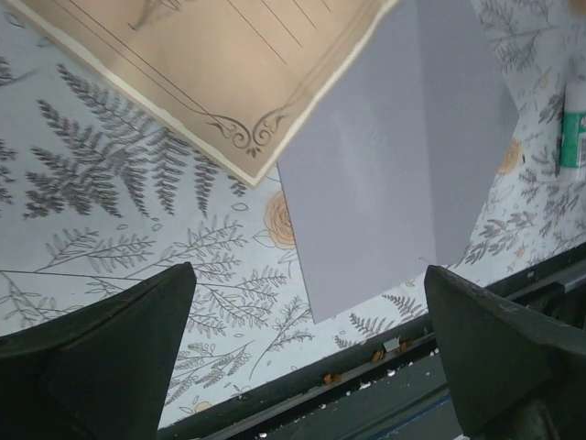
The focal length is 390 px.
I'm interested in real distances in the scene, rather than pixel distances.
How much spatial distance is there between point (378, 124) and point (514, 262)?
20.6 centimetres

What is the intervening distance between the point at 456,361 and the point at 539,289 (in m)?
0.336

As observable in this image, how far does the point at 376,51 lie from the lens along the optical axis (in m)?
0.236

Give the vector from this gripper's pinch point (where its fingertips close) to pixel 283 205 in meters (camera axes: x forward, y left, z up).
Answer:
(0.091, 0.011, 0.029)

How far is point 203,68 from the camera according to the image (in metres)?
0.200

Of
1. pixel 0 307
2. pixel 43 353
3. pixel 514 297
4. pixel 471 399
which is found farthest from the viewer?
pixel 514 297

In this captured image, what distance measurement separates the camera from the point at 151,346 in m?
0.112

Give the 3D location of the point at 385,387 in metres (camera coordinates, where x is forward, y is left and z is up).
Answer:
(0.324, -0.077, -0.140)

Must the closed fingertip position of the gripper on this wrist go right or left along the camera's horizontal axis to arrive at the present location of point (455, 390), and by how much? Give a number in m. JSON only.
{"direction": "right", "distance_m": 0.044}

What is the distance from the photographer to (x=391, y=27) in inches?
9.27

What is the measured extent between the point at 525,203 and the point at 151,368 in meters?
0.334

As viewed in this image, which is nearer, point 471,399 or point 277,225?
point 471,399

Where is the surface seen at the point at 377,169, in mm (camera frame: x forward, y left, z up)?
(260, -57, 34)

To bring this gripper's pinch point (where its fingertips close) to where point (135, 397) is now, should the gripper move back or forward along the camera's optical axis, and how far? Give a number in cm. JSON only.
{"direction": "back", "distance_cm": 4.6}

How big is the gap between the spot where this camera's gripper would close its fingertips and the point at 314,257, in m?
0.110

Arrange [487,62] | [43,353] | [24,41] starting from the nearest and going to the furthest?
[43,353] → [24,41] → [487,62]

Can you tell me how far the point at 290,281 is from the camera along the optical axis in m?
0.257

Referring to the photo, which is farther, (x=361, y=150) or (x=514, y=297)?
(x=514, y=297)

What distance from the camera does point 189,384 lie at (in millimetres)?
248

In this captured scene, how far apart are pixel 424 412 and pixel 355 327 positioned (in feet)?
0.442

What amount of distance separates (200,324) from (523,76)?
29.3 cm

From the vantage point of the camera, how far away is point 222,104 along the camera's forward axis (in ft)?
0.685

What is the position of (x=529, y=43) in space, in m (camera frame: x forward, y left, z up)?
(0.284, -0.177, 0.132)

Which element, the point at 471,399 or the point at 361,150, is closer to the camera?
the point at 471,399

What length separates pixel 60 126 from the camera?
184mm

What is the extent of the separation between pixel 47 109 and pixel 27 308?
0.097 m

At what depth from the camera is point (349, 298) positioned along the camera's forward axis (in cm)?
28.1
